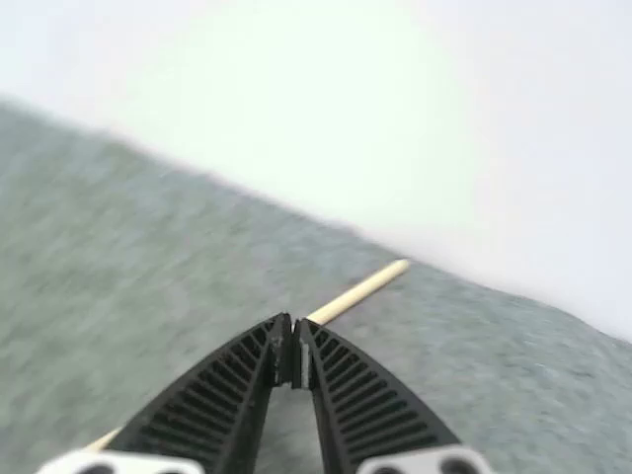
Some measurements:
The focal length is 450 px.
Pick the nearer of point (226, 325) and point (388, 93). Format: JSON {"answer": "point (226, 325)"}
